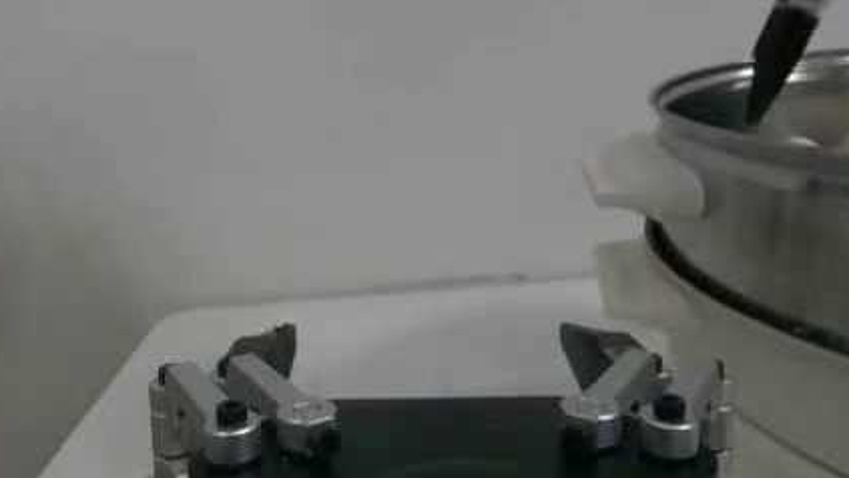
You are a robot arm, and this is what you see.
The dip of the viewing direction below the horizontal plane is 22 deg.
